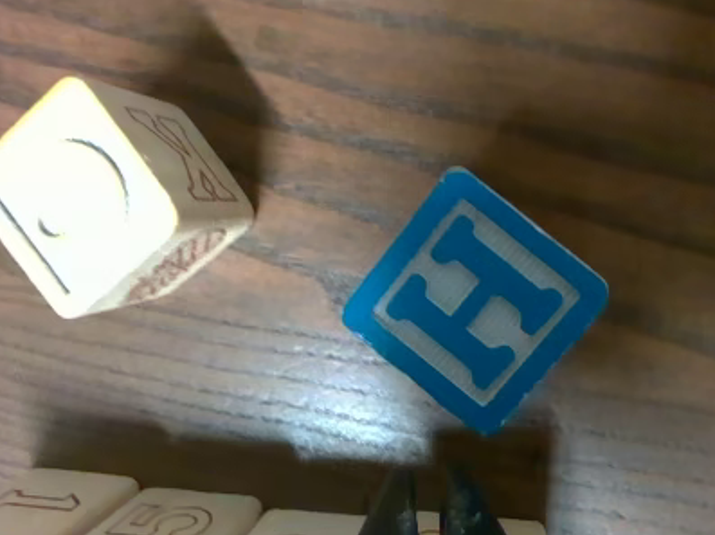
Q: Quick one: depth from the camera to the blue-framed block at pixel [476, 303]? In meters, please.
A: 0.087 m
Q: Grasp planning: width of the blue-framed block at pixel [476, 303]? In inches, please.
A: 1.2 in
